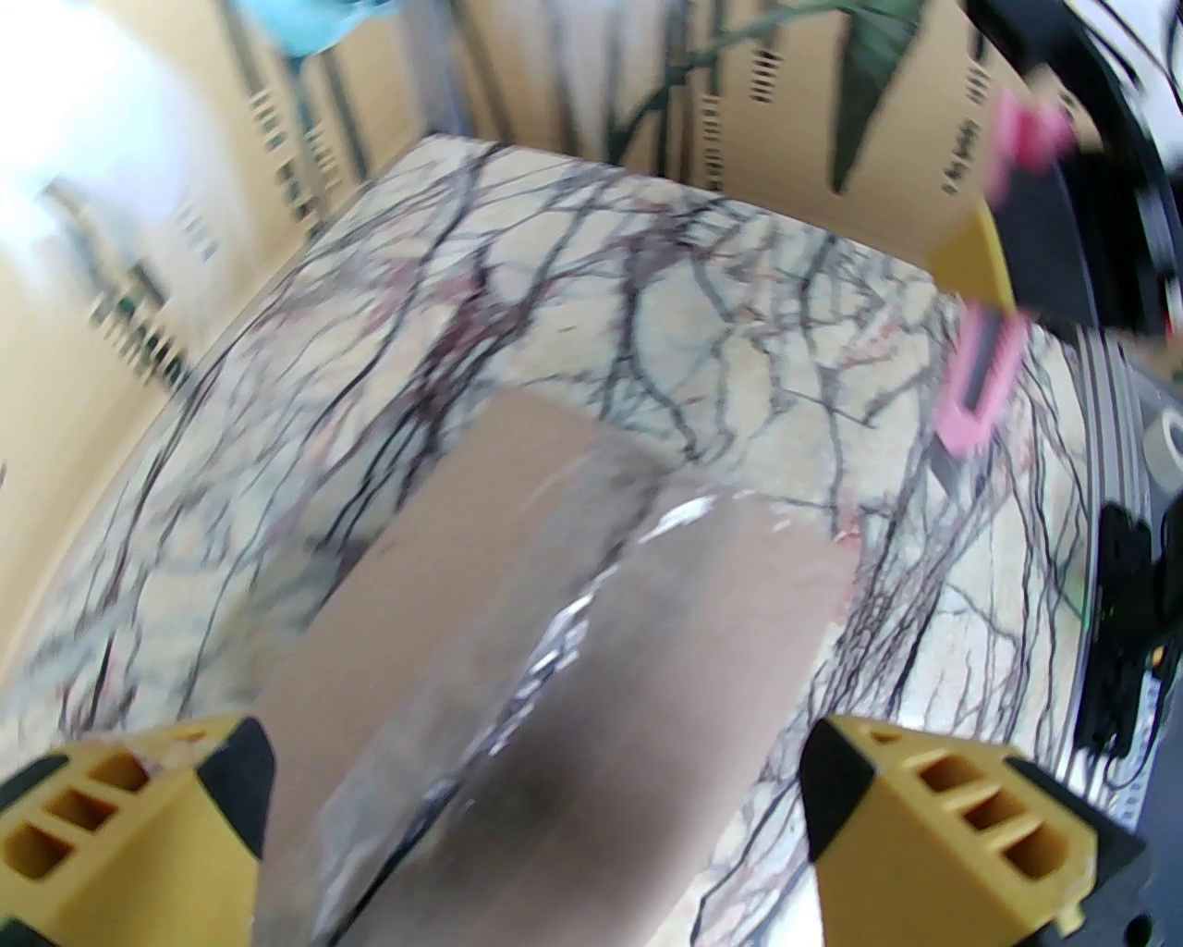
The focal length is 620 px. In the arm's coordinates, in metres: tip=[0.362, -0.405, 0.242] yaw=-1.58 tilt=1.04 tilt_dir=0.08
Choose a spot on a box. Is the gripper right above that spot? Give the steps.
Box: pixel (543, 692)
Going straight down, the gripper lands at: (544, 760)
Error right in the image ≈ 0.001 m
Error up in the image ≈ 0.018 m
Image right, in the arm's axes = (cos(yaw), sin(yaw)) = (cos(-1.58), sin(-1.58)) = (-0.009, -1.000)
Image up, in the arm's axes = (-sin(yaw), cos(yaw)) = (1.000, -0.009)
Move = error right × image right + error up × image up = 0.001 × (-0.009, -1.000) + 0.018 × (1.000, -0.009) = (0.018, -0.001) m
Goal = tip + move = (0.362, -0.405) + (0.018, -0.001) = (0.380, -0.406) m
Length of the move = √(0.018² + (-0.001)²) = 0.018 m
Lined up (within 0.02 m)? 0.018 < 0.02, so yes
